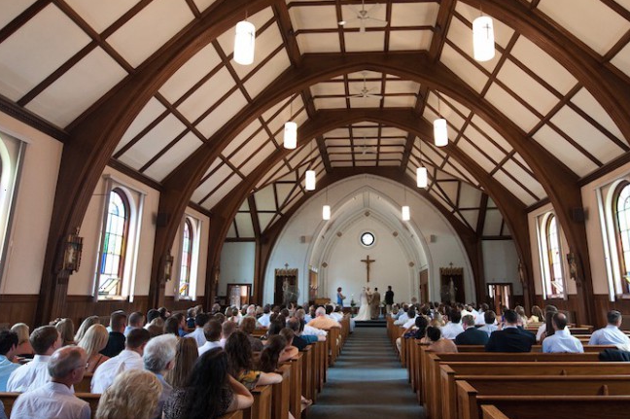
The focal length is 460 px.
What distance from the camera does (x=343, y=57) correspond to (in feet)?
33.3

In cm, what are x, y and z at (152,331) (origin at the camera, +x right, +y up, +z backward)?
(-147, -110, -426)

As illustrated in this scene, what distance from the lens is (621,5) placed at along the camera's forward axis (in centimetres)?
570

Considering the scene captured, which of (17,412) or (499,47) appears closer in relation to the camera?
(17,412)

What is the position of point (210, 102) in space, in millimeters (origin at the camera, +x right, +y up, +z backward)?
(-2074, 2148, -9259)

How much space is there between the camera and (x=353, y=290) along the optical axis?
63.4 feet

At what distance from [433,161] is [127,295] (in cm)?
1007

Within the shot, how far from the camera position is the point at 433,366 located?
171 inches

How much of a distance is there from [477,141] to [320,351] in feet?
25.3

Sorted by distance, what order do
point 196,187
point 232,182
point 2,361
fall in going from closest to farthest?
point 2,361 < point 196,187 < point 232,182

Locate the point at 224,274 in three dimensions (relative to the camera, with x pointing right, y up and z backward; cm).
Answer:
(-334, -241, -1727)

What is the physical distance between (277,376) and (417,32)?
790 cm

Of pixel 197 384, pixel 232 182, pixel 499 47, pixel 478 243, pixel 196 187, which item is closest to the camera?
pixel 197 384

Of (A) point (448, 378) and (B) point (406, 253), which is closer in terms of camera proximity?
(A) point (448, 378)

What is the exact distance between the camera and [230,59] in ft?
28.3

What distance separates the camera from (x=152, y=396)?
72.2 inches

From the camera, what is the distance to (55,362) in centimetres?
232

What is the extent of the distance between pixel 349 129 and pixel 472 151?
406cm

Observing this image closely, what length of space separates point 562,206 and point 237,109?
24.2ft

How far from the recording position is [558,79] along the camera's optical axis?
7640 millimetres

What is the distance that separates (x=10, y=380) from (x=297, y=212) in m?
14.7

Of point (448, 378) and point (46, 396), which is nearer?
point (46, 396)

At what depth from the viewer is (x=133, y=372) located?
185 cm
